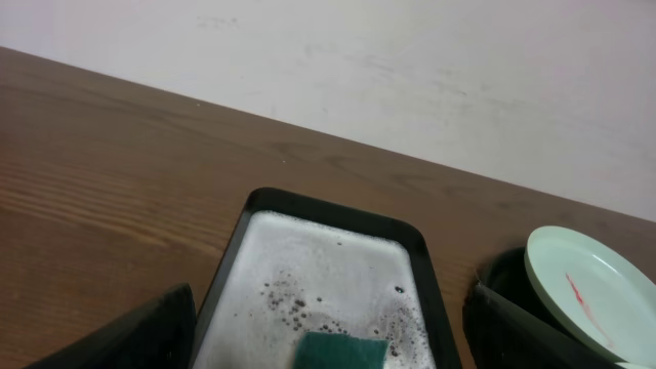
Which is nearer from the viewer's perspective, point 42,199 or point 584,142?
point 42,199

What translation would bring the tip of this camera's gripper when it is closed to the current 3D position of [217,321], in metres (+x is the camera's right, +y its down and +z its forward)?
(-0.080, 0.064, 0.143)

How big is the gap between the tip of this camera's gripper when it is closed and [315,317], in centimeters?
18.5

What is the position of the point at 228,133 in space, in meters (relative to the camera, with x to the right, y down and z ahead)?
(-0.153, -0.077, 0.497)

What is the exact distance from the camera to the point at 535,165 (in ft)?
2.062

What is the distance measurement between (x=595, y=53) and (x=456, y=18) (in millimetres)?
238

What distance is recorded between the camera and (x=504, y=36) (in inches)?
20.16

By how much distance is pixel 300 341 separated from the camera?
228 mm

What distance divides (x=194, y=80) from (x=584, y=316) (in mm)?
621

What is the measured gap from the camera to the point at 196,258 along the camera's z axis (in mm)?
296

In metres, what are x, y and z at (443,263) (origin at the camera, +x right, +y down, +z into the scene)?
(0.132, 0.092, 0.387)

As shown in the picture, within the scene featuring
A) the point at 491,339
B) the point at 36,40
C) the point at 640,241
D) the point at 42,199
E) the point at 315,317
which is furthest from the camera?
the point at 640,241

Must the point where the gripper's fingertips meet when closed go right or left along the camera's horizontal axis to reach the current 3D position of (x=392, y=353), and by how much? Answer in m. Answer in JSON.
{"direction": "right", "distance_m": 0.049}

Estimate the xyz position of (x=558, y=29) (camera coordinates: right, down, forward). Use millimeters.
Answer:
(351, -241, 508)

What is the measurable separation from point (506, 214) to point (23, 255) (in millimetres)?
593

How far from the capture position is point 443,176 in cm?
58.6

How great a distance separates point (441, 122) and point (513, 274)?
0.947 feet

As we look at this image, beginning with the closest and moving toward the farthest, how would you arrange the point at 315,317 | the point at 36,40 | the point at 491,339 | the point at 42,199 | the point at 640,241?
the point at 491,339, the point at 315,317, the point at 42,199, the point at 36,40, the point at 640,241

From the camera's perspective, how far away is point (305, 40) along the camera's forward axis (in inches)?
20.21

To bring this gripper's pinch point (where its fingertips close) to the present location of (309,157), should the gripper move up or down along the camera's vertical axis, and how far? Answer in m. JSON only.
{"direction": "up", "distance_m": 0.076}

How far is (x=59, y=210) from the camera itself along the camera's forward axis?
11.70 inches

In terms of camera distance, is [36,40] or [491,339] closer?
[491,339]

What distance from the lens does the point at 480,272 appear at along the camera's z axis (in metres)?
0.394

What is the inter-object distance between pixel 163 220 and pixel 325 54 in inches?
13.79

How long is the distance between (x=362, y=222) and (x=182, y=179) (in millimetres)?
210

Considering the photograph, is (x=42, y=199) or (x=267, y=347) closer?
(x=267, y=347)

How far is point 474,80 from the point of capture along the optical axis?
0.546m
